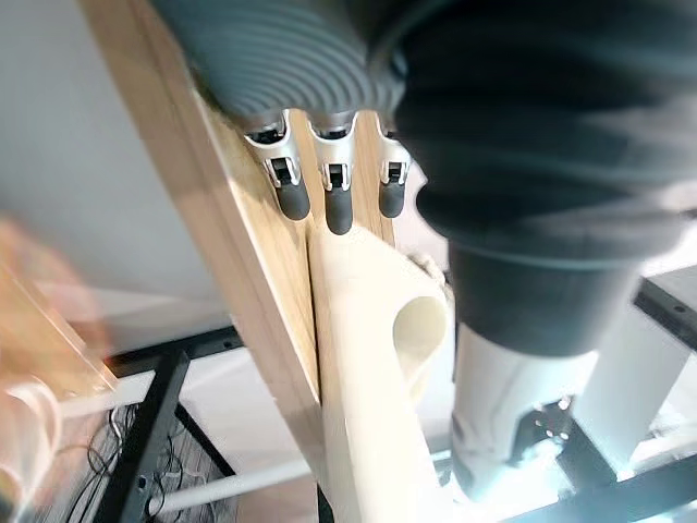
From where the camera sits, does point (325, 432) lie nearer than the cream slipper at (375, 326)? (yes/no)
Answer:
Yes
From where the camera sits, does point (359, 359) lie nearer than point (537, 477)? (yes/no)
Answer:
No
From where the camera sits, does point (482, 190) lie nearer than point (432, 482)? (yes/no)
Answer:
Yes
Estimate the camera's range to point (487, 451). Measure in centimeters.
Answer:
7.1
